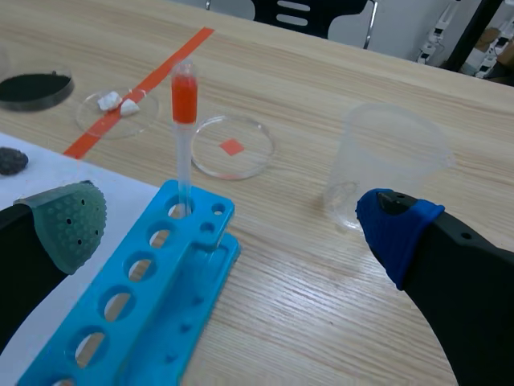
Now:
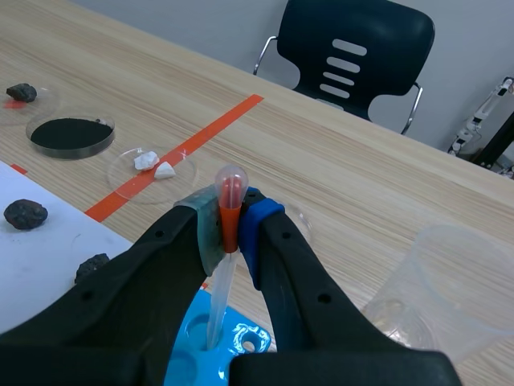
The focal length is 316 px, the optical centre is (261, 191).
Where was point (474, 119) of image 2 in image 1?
[435, 30]
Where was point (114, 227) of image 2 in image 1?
[93, 161]
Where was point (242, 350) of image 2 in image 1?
[212, 214]
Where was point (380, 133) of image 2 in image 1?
[331, 47]
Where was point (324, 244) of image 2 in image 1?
[285, 148]
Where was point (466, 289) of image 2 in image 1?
[398, 153]
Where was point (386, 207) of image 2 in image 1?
[339, 111]
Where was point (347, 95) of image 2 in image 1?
[305, 22]
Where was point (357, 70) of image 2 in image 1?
out of view
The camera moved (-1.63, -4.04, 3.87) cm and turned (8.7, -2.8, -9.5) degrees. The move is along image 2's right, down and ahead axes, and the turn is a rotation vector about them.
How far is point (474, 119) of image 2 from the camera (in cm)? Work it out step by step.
In image 1: (435, 30)
Lens distortion: small
Without the rotation = (435, 30) rotated by (-8.7, 2.8, 9.5) degrees = (465, 113)
Parallax in x = 465 - 474 = -9 px, too small to triangulate
Estimated depth ≈ 152.1 cm
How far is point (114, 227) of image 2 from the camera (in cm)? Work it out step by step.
In image 1: (93, 161)
Lens distortion: small
Without the rotation = (93, 161) rotated by (-8.7, 2.8, 9.5) degrees = (117, 184)
Parallax in y = 184 - 227 = -43 px
Pixels from centre = 184 - 191 = -7 px
Depth = (focal length × move down - pixels from centre × move ahead) / parallax = (316 × (-4.04) - (-7) × 3.87) / (-43) = (-1276.64 - (-27.09)) / (-43) = -1249.55 / (-43) = 29.1 cm
